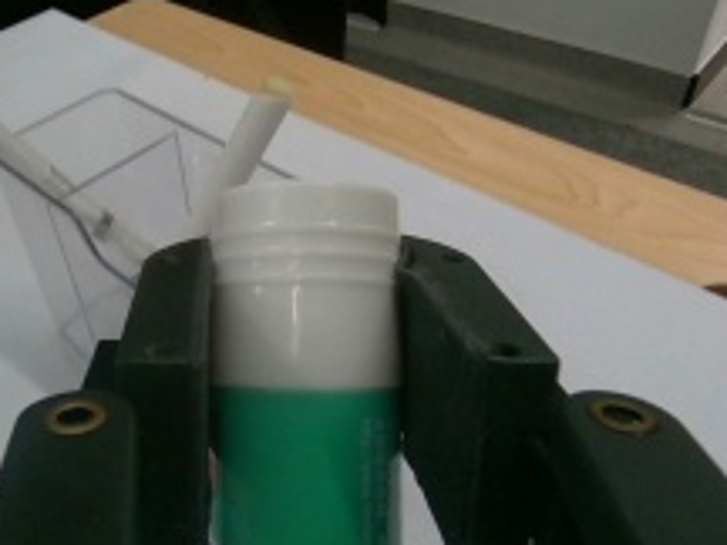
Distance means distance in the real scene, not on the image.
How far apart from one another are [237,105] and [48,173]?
0.221m

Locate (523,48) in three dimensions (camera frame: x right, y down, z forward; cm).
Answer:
(36.0, -52.0, 177.0)

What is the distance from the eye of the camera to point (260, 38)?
58.1 centimetres

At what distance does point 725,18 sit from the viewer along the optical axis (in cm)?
160.6

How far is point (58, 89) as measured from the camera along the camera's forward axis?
48.5 centimetres

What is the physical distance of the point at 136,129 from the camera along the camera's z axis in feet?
0.937

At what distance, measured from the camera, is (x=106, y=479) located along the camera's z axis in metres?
0.060

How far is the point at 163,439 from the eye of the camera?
71 millimetres

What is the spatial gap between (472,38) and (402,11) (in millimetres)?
205

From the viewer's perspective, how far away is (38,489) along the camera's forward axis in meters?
0.057

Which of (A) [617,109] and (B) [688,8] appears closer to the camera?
(B) [688,8]

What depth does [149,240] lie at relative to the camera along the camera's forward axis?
0.938 feet

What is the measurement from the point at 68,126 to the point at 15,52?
1.023ft

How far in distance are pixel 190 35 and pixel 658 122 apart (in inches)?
49.70

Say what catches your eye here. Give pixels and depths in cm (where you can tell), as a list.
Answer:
- tube (304, 412)
- clip (28, 173): 25.6 cm

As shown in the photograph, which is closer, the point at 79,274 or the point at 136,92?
the point at 79,274

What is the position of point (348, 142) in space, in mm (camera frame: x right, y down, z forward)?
(-10, -77, 435)

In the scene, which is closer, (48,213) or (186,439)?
(186,439)
